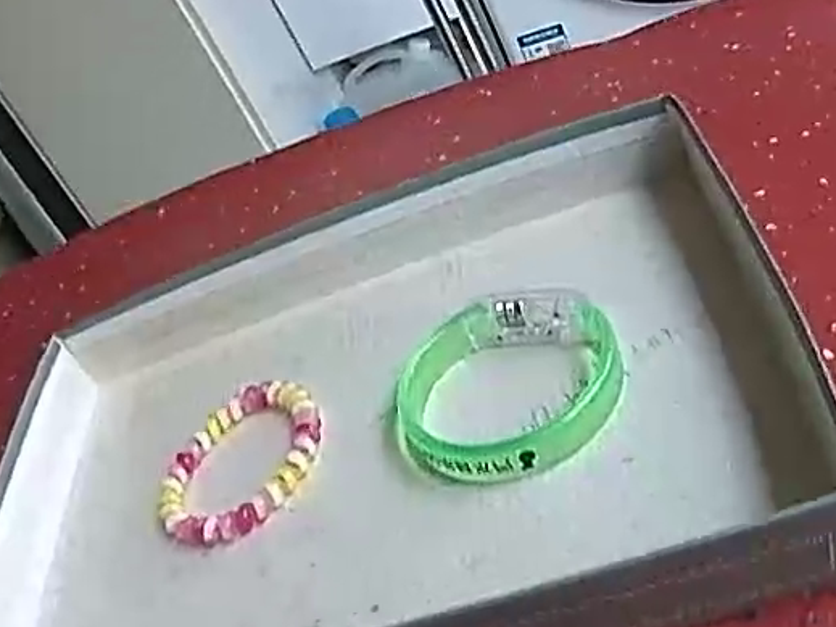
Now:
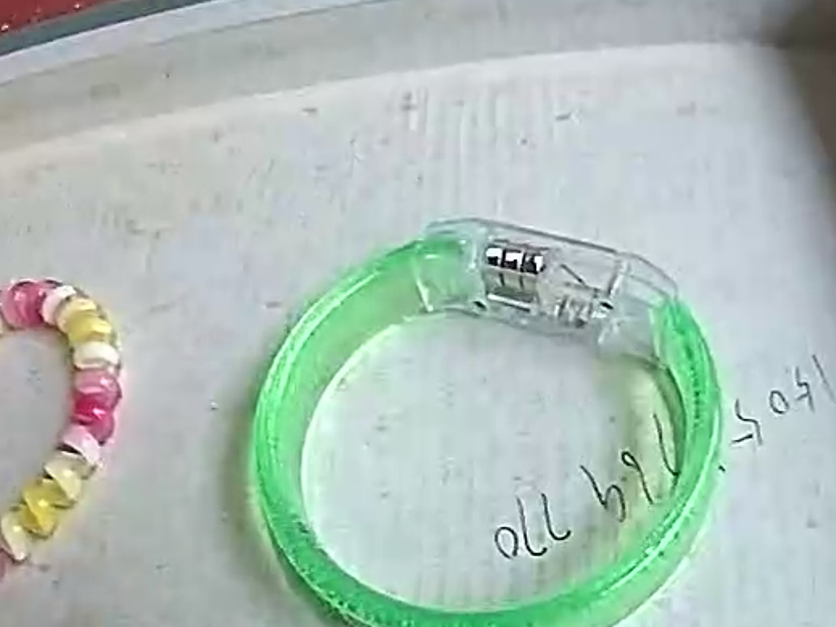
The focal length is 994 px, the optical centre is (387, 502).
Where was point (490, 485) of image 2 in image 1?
[517, 408]
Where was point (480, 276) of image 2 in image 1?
[496, 320]
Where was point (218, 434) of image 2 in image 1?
[376, 429]
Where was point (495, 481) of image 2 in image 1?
[519, 406]
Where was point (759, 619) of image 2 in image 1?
[656, 427]
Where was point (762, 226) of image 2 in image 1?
[639, 272]
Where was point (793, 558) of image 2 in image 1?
[668, 399]
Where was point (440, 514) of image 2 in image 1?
[495, 429]
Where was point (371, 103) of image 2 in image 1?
[429, 269]
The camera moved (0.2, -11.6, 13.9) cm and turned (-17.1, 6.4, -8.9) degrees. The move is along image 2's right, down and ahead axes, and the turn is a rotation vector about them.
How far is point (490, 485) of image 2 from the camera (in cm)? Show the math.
In image 1: (517, 408)
Lens distortion: small
Corrected for the turn = (517, 408) rotated by (17.1, -6.4, 8.9) degrees = (448, 108)
Disparity in y = 108 - 485 = -377 px
Pixels from centre = 108 - 502 = -394 px
Depth = (focal length * move down - pixels from centre * move ahead) / disparity = (994 * (-11.6) - (-394) * 13.9) / (-377) = (-11530.4 - (-5476.6)) / (-377) = -6053.8 / (-377) = 16.1 cm
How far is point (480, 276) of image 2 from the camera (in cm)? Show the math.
In image 1: (496, 320)
Lens distortion: small
Corrected for the turn = (496, 320) rotated by (17.1, -6.4, 8.9) degrees = (444, 2)
Disparity in y = 2 - 276 = -274 px
Pixels from centre = 2 - 502 = -500 px
Depth = (focal length * move down - pixels from centre * move ahead) / disparity = (994 * (-11.6) - (-500) * 13.9) / (-274) = (-11530.4 - (-6950)) / (-274) = -4580.4 / (-274) = 16.7 cm
